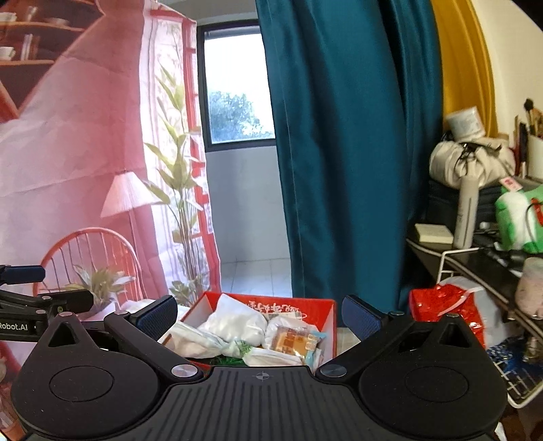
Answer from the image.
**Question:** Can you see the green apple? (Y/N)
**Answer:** N.

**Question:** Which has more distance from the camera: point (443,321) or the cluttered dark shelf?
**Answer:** The cluttered dark shelf.

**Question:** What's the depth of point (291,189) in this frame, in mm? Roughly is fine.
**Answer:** ~556 mm.

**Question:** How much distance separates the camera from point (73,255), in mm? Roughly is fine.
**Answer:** ~555 mm.

